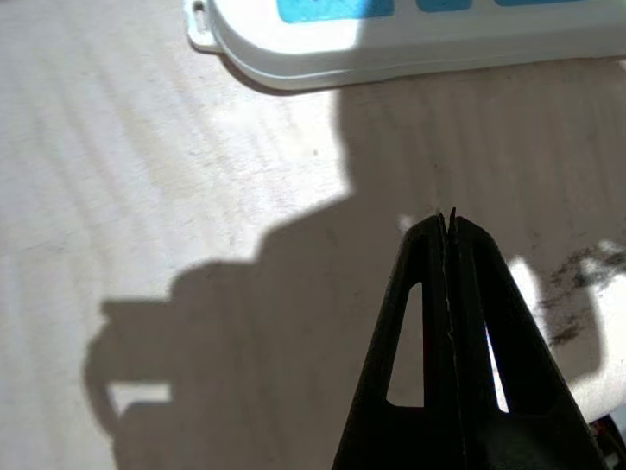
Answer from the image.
Camera-to-point at <378, 28> range?
=> 189 mm
What's the spatial distance between the point at <114, 460> and the point at <94, 86>?
=> 123 mm
How far away from the viewer does the point at <324, 295> sit?
=> 201 mm
Length of the straight line joining the point at <324, 295> and the point at <350, 282>?
=> 11 mm
Where along the depth axis is the point at <94, 86>, counting from the camera?
=> 202 mm
Tell me the distance between the point at <237, 405> and the point at <378, 28>.
=> 135 mm
The point at <593, 278> further away than the point at <114, 460>?
=> yes
